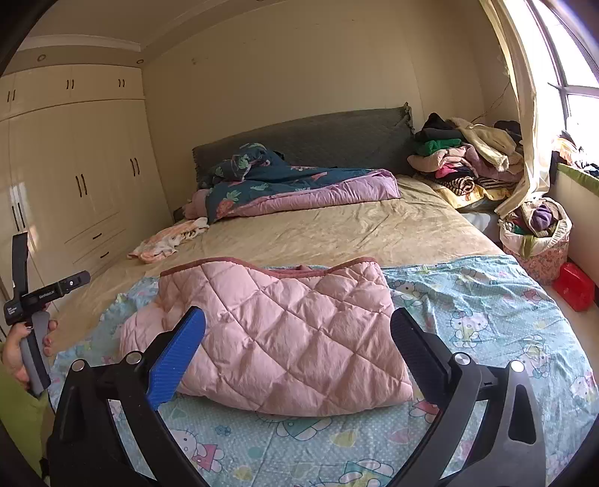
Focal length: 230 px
Q1. Which is the more faraway one, the point at (145, 270) or the point at (115, 205)?
A1. Of the point at (145, 270) and the point at (115, 205), the more remote from the camera is the point at (115, 205).

Q2. What depth would a depth sensor at the camera report for the point at (194, 271)?
A2. The camera is separated from the point at (194, 271) by 1.4ft.

Q3. Depth to the point at (175, 160), please.
A3. Measured from the camera, the point at (175, 160) is 7.8ft away.

